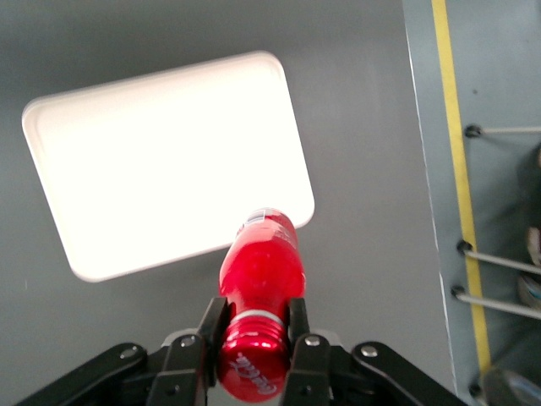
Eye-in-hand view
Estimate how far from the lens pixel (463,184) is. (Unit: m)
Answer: 1.586 m
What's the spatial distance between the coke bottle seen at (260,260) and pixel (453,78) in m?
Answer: 1.719 m
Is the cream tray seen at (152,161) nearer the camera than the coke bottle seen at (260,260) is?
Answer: No
